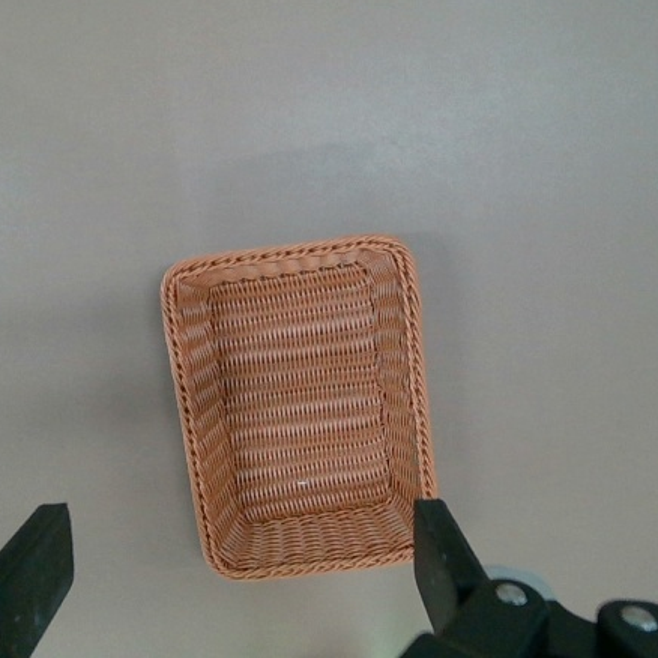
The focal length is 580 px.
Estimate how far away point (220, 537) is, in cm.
61.7
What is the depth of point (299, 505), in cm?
65.3
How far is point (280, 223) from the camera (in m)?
0.602
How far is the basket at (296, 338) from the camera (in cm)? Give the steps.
Actual size: about 34.1 cm
Edge pixels: (283, 247), (324, 572)
Apparent size = sqrt((324 - 283)^2 + (572 - 247)^2) = 328 px
Depth = focal length * actual size / apparent size = 580 * 34.1 / 328 = 60.3 cm
